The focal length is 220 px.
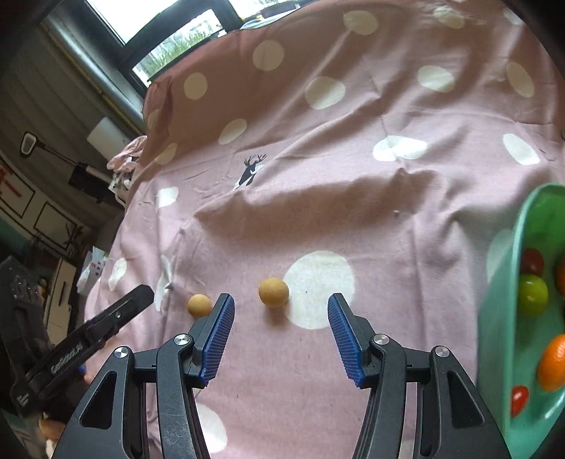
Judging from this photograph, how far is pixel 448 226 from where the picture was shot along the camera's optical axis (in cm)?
12.5

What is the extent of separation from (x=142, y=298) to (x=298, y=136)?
0.926 ft

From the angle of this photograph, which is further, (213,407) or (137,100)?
(137,100)

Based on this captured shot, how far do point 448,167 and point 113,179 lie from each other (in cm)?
87.8

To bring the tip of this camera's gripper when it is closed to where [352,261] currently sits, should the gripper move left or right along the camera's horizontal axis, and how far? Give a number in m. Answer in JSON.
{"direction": "right", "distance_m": 0.059}

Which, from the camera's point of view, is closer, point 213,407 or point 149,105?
point 213,407

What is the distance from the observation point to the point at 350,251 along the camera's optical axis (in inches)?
7.24

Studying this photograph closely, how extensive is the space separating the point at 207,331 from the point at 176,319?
15.6cm

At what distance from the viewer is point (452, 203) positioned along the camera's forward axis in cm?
13.1

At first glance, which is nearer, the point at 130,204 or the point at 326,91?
the point at 326,91

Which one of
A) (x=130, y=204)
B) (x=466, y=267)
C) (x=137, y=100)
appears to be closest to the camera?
(x=466, y=267)

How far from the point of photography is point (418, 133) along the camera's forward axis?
0.686 feet

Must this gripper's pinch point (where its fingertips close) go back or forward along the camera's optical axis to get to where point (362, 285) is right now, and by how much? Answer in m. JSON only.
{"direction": "forward", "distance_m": 0.037}

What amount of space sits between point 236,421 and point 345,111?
1.269 ft

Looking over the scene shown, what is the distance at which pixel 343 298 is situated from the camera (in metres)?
0.109

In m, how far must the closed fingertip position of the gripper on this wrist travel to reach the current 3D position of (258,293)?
0.080

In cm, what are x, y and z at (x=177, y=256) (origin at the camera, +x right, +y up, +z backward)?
(-12.1, -1.7, -23.2)

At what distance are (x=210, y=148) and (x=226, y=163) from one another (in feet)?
0.320

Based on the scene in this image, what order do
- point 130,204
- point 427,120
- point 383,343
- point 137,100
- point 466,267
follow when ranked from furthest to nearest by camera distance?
point 137,100 → point 130,204 → point 427,120 → point 466,267 → point 383,343

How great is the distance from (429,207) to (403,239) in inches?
1.39

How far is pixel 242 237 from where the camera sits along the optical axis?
23.2cm

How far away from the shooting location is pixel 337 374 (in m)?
0.140

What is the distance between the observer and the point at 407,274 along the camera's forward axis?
142 millimetres

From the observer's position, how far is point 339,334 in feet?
0.313

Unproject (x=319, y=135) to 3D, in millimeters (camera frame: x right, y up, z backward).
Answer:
(47, 134, -247)

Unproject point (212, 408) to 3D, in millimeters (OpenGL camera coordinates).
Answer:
(-68, -162, -159)

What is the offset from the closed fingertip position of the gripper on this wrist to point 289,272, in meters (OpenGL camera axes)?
(0.006, 0.008, -0.073)
